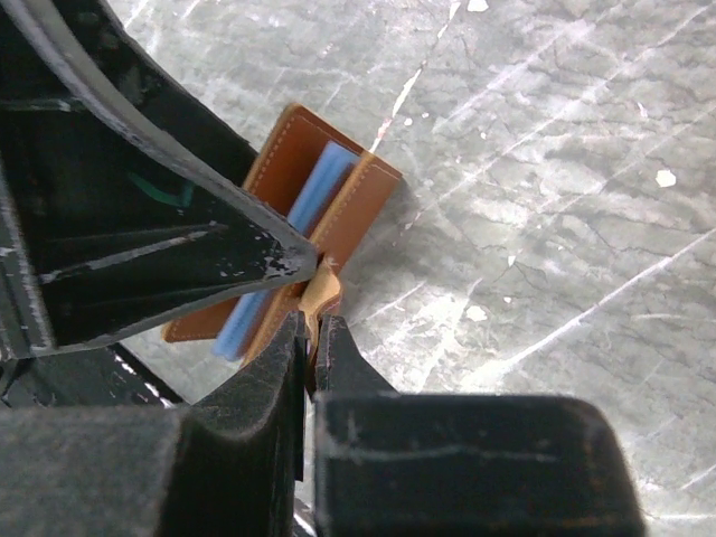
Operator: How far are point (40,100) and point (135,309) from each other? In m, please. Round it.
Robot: About 0.06m.
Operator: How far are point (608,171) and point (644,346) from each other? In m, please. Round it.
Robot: About 0.07m.
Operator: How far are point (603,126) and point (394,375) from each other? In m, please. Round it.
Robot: About 0.14m.
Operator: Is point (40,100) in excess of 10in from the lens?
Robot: no
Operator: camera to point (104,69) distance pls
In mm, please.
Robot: 161mm, roughly.
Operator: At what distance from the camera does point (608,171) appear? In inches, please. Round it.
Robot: Maybe 8in.
